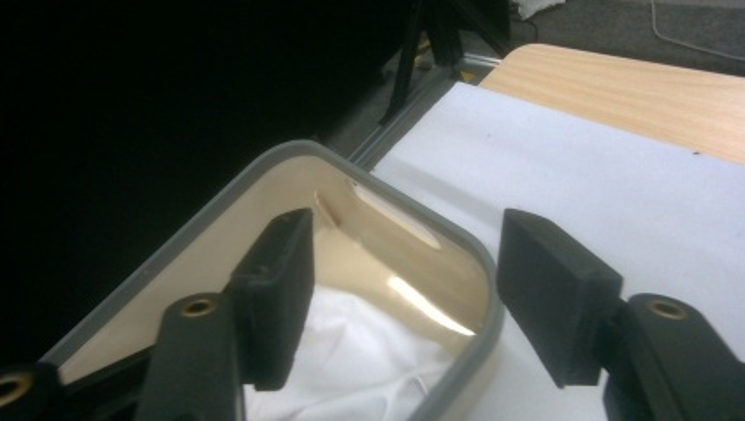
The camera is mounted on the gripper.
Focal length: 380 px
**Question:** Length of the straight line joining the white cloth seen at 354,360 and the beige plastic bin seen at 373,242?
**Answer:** ~3.4 inches

